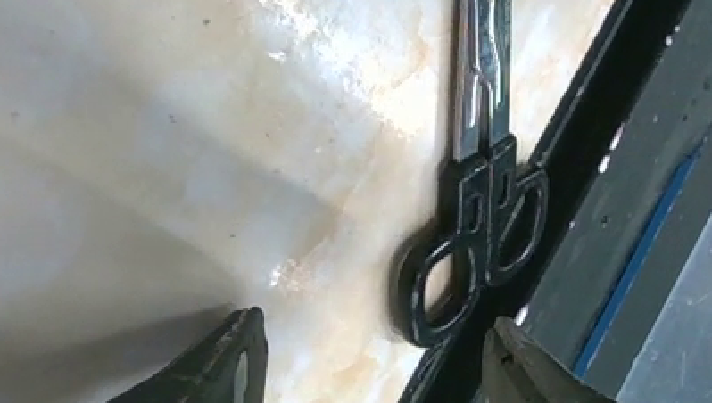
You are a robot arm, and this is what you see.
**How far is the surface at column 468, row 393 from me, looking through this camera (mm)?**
240mm

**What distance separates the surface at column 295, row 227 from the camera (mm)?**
153mm

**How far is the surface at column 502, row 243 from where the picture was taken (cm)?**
20.9cm

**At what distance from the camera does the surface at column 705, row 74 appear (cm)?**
28.1cm

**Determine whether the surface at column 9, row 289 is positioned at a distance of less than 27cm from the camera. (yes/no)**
Yes

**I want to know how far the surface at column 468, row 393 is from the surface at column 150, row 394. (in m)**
0.157m

